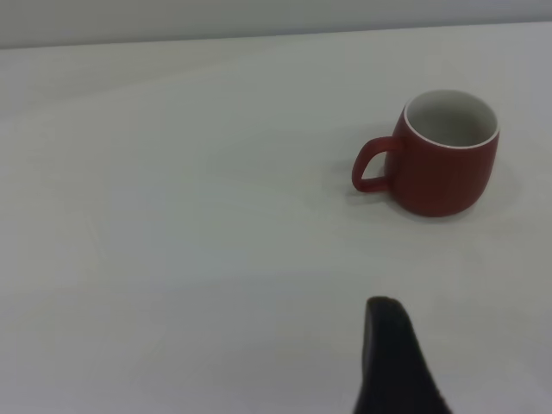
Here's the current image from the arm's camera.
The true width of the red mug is 3.5 inches.
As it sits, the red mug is 3.5 inches tall.
